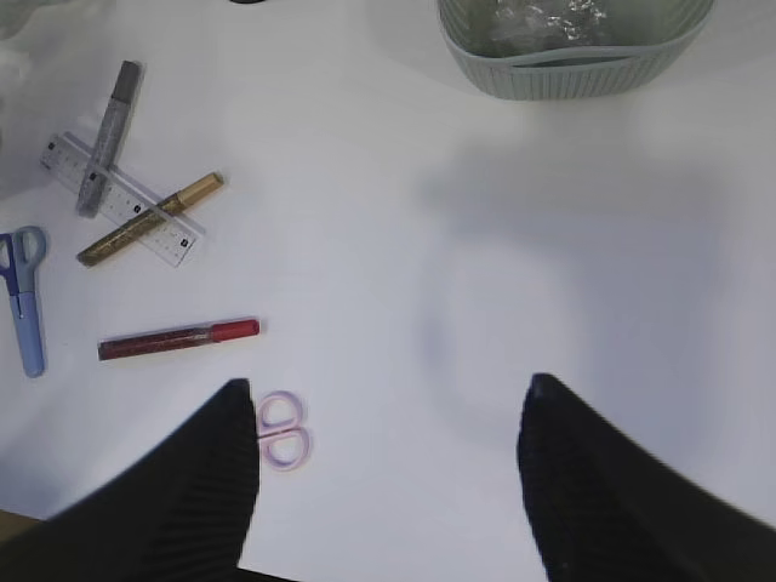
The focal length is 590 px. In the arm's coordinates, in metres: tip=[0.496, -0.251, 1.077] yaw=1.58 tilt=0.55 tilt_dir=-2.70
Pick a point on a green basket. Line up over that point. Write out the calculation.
Green basket: at (652, 30)
Spot straight below the gripper: (482, 334)
Gap right in the image ~ 0.111 m
Gap up in the image ~ 0.193 m
Image right, in the arm's axes = (cos(yaw), sin(yaw)) = (cos(1.58), sin(1.58)) = (-0.009, 1.000)
Image up, in the arm's axes = (-sin(yaw), cos(yaw)) = (-1.000, -0.009)
Move = gap right * image right + gap up * image up = 0.111 * (-0.009, 1.000) + 0.193 * (-1.000, -0.009) = (-0.194, 0.109) m
Target = tip + move = (0.496, -0.251) + (-0.194, 0.109) = (0.302, -0.142) m
Length of the move = sqrt((-0.194)**2 + 0.109**2) = 0.223 m
Lined up already (within 0.02 m)? 0.223 >= 0.02, so no
